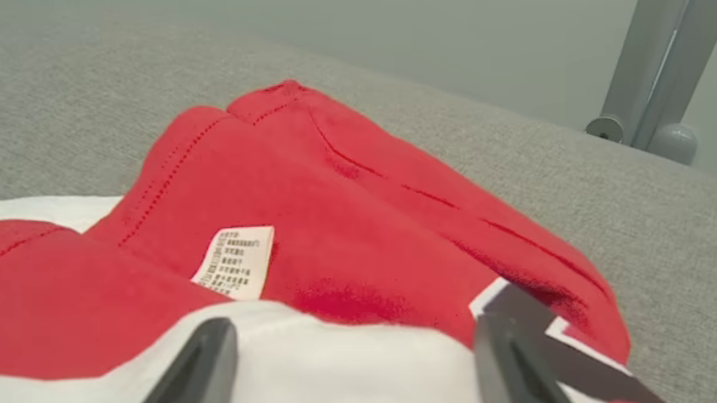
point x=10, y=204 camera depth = 21cm.
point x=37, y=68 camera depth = 32cm.
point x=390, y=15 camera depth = 63cm.
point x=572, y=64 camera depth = 56cm.
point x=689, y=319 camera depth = 19cm.
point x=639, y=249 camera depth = 22cm.
